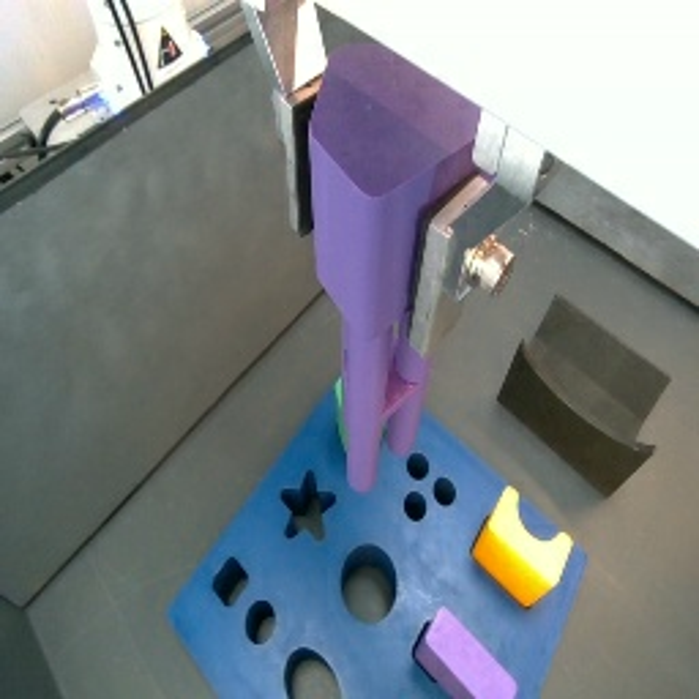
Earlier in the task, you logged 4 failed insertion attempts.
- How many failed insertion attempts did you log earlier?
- 4 attempts
- As seen in the photo, which lies farther from the camera: the point at [176, 227] or the blue board located at [296, 566]?
- The point at [176, 227].
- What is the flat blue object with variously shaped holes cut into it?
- A shape-sorting board
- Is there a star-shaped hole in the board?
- Yes
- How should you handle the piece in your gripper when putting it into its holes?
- Align its prongs, then lower gently
- Determine the distance from the point at [146, 318] to the blue board located at [296, 566]. (in m)
- 0.224 m.
